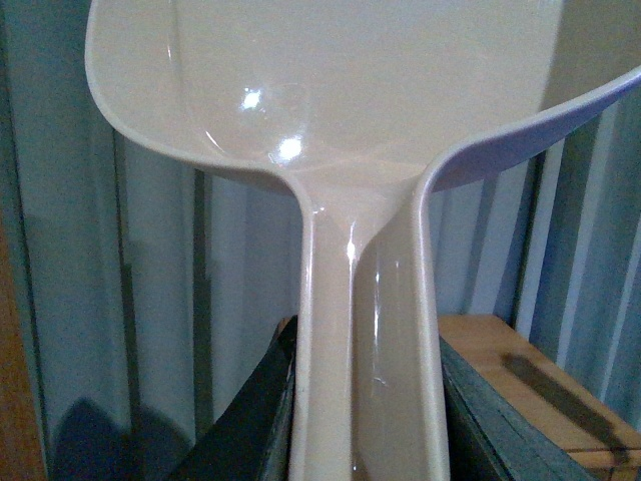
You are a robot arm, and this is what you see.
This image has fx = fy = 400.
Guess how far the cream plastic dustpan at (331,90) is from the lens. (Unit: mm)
181 millimeters
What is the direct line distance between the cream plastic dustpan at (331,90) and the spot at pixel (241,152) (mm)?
49 millimeters
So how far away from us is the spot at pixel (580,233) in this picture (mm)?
770 millimeters
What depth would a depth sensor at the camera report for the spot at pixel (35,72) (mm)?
619 millimeters
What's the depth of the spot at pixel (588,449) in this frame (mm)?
517 millimeters
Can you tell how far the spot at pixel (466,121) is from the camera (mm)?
165 millimeters
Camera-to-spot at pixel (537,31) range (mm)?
162 millimeters
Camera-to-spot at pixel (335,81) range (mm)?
181 millimeters
